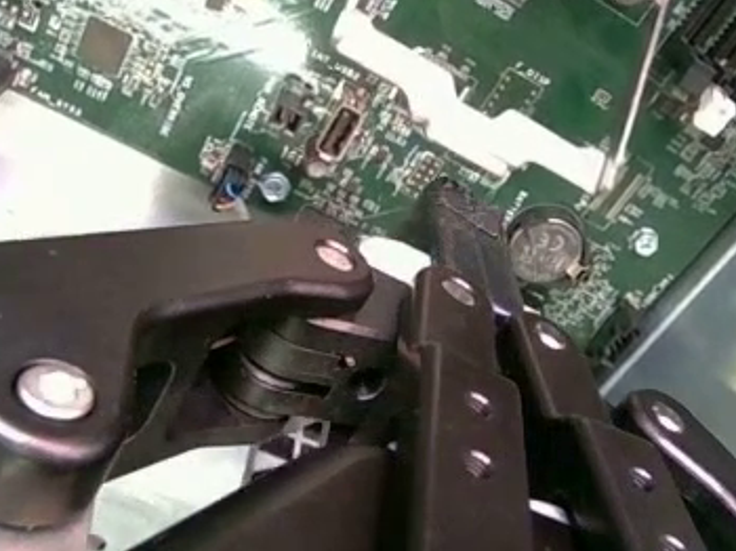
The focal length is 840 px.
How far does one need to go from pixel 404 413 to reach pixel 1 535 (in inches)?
1.77

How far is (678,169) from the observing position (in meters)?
0.215

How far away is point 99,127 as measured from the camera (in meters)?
0.213

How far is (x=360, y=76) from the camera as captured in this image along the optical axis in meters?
0.204

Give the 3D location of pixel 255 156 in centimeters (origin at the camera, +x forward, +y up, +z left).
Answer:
(21.6, 3.0, 2.9)

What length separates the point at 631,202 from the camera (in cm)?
22.1

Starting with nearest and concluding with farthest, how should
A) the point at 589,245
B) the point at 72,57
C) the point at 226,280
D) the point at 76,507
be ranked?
the point at 76,507 → the point at 226,280 → the point at 72,57 → the point at 589,245

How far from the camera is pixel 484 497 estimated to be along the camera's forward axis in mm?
81

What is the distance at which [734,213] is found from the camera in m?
0.222

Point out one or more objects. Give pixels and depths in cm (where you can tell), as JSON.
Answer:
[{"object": "coin battery", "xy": [547, 240], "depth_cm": 22.1}, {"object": "thin wire lever", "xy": [642, 70]}, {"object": "cpu cover", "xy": [442, 89], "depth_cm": 15.2}]

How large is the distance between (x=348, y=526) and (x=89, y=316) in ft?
0.108

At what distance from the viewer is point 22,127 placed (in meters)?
0.229

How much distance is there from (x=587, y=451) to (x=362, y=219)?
133 millimetres

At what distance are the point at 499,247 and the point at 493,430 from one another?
67 millimetres

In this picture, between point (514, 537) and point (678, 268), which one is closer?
point (514, 537)

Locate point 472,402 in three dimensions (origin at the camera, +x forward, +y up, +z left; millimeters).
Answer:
(98, -15, -12)

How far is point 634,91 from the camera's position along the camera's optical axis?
0.204 metres

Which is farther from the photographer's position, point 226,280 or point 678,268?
point 678,268
